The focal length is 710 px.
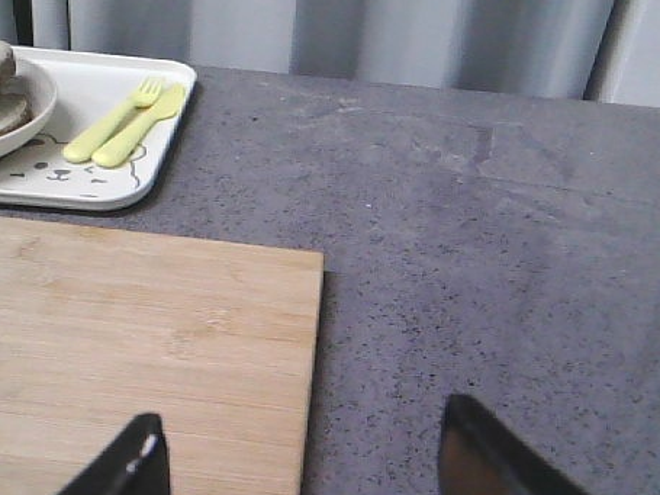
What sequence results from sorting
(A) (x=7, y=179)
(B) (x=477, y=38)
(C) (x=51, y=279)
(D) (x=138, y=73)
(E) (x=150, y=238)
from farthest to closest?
(B) (x=477, y=38), (D) (x=138, y=73), (A) (x=7, y=179), (E) (x=150, y=238), (C) (x=51, y=279)

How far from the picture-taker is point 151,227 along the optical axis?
1.548ft

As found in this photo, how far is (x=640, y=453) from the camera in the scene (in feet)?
1.152

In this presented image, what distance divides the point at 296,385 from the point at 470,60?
489 mm

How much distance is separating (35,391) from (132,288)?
84 millimetres

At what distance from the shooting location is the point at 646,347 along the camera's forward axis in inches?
16.44

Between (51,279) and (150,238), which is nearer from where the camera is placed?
(51,279)

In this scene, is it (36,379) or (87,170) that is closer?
(36,379)

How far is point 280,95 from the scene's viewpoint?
677 mm

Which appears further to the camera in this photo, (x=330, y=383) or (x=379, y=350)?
(x=379, y=350)

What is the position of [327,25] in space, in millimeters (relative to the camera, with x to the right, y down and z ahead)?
(-3, -221, 719)

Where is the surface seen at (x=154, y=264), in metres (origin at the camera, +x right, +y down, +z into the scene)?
(-0.102, 0.010, 0.410)

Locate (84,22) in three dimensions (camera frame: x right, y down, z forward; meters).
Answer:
(-0.247, -0.226, 0.717)

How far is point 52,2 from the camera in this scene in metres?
0.702

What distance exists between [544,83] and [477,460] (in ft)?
2.296

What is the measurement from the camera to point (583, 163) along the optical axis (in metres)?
0.612

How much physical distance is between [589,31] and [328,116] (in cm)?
27.1

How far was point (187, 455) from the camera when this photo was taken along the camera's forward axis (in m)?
0.301

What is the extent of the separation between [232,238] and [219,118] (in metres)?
0.188

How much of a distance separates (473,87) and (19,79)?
0.434m

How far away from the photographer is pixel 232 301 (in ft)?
1.277

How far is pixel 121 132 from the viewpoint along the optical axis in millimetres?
558

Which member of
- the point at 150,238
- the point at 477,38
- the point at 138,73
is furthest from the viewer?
the point at 477,38
